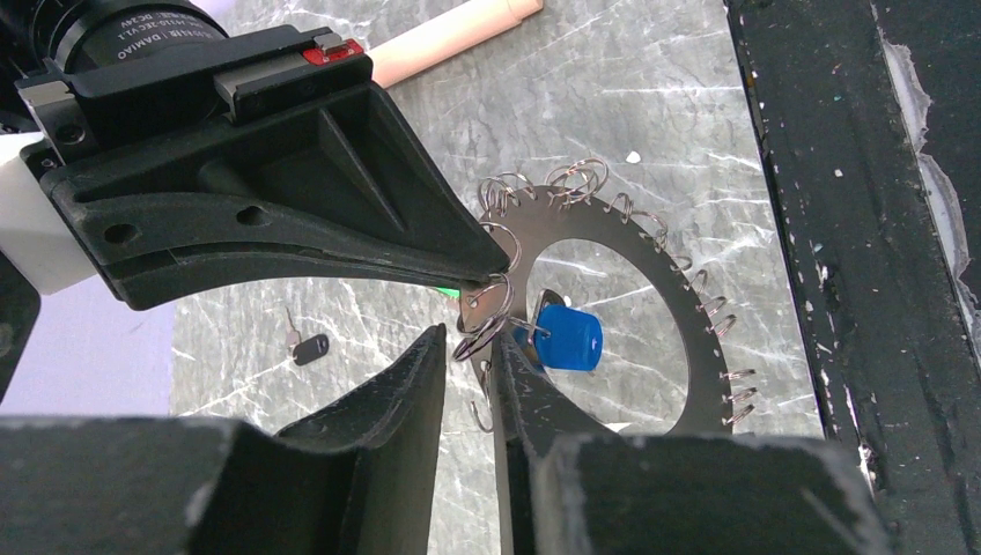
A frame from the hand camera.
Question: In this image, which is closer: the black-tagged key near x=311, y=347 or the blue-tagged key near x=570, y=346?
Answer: The blue-tagged key is nearer the lens.

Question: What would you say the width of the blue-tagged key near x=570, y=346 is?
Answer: Looks like 0.025m.

